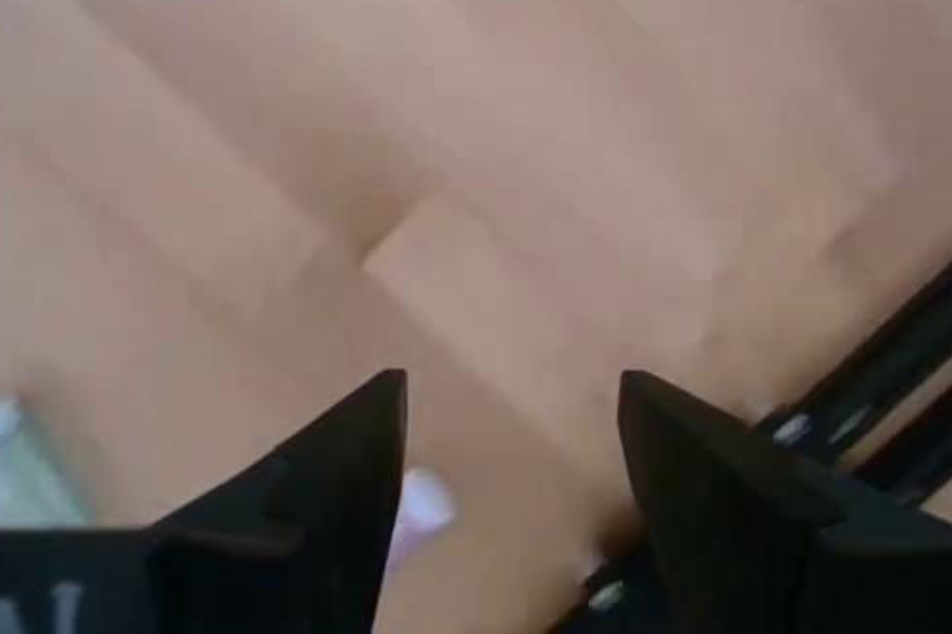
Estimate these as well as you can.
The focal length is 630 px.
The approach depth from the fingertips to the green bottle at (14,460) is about 0.09 meters.
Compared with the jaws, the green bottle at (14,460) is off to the left.
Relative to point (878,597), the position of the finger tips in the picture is higher.
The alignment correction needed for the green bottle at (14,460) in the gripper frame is 0.18 meters to the left and 0.08 meters down.
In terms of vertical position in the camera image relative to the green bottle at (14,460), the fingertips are further up.
